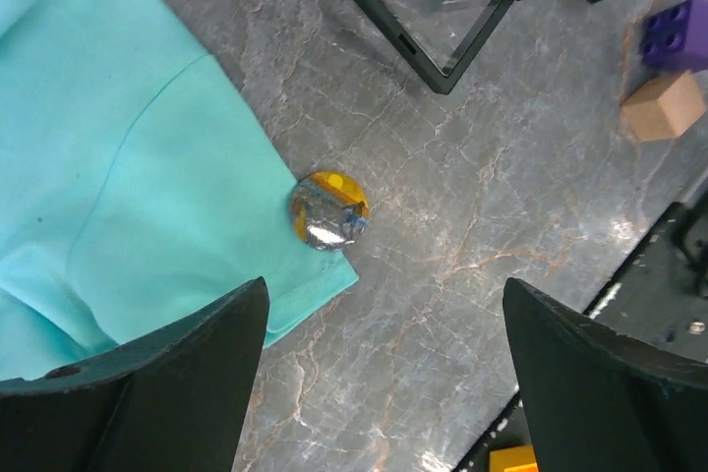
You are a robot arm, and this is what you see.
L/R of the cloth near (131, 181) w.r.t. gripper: Left
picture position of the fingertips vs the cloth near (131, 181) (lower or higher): Lower
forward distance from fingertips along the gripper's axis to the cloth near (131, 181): 2.6 inches
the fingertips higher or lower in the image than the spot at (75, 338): Higher
